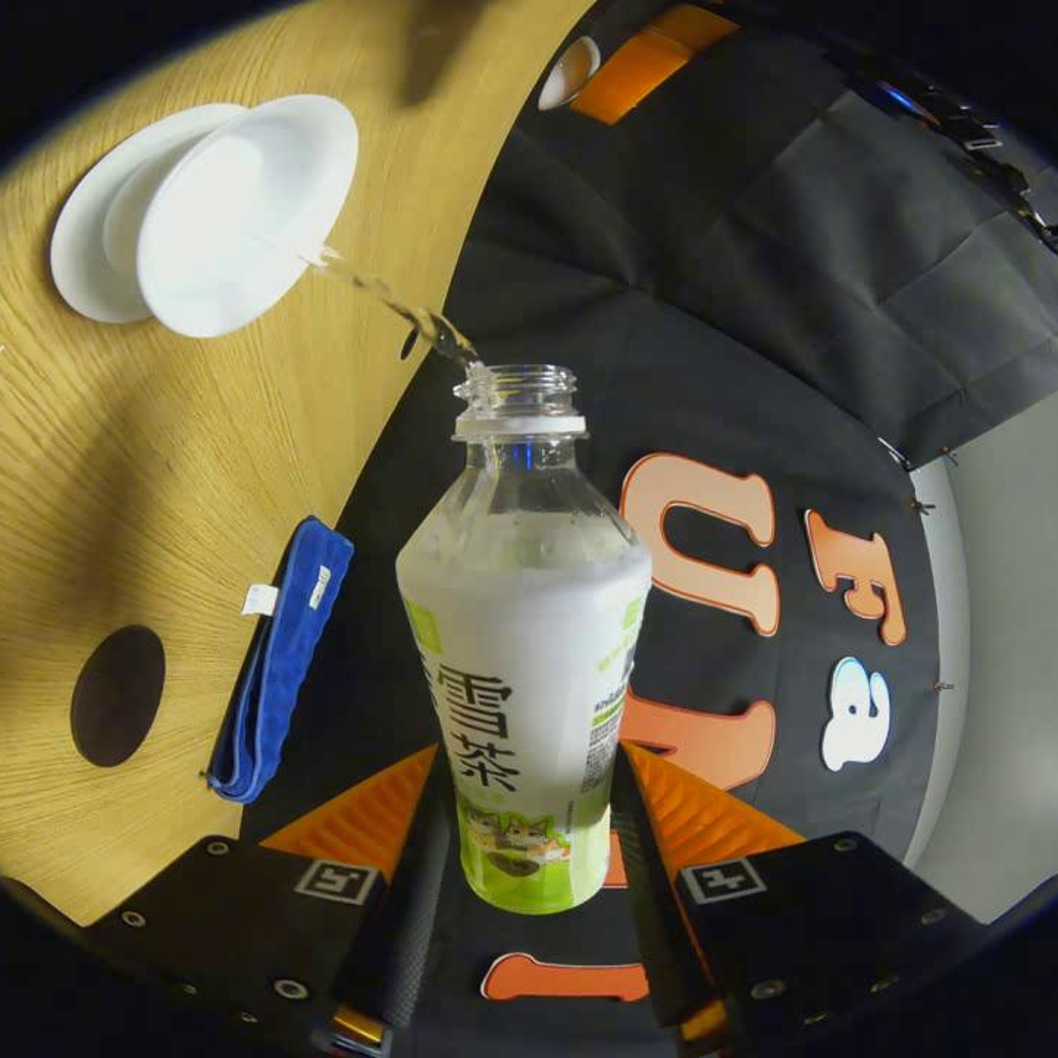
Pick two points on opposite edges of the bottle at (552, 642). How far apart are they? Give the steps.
Actual size ≈ 4.5 cm
Endpoints: (409, 621), (633, 654)
Apparent size = √((633 - 409)² + (654 - 621)²) = 226 px
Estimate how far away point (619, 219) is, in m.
0.66
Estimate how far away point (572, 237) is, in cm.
67.8
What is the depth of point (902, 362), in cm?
71.7
